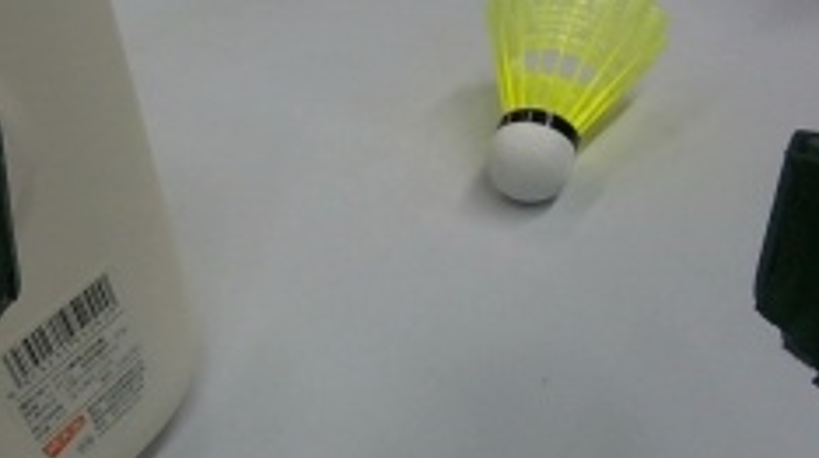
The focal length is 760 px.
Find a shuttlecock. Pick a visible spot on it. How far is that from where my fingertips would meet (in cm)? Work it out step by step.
Where the fingertips would meet: at (380, 176), depth ≈ 11.4 cm
Shuttlecock: at (575, 12), depth ≈ 25.6 cm
Ahead = object depth - fingertip depth = 25.6 - 11.4 = 14.2 cm
Right of the fingertips ≈ 7.8 cm
Down from the fingertips ≈ -4.6 cm
Straight-line distance = sqrt(ahead^2 + right^2 + down^2) = sqrt(14.2^2 + 7.8^2 + (-4.6)^2) = 16.8 cm
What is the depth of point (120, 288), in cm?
15.6
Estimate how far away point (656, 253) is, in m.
0.223
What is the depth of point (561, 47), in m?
0.252
